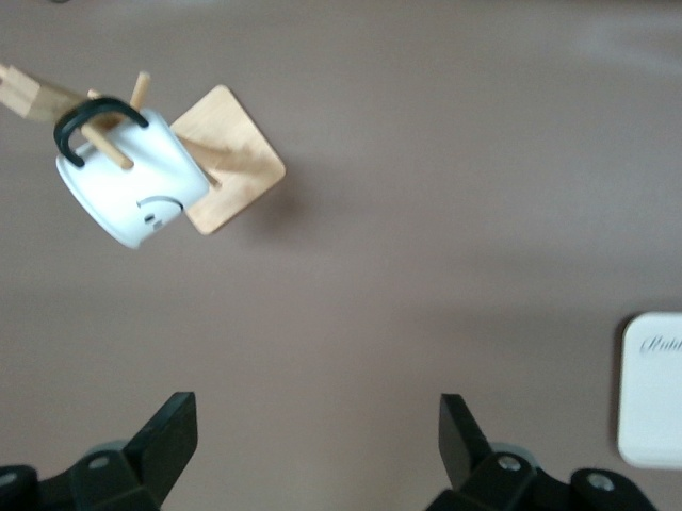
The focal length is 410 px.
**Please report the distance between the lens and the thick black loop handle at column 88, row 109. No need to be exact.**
Around 289 mm

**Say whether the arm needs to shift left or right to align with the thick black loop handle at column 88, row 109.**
Left

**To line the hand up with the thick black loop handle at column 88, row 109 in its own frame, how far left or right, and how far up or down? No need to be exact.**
170 mm to the left, then 157 mm up

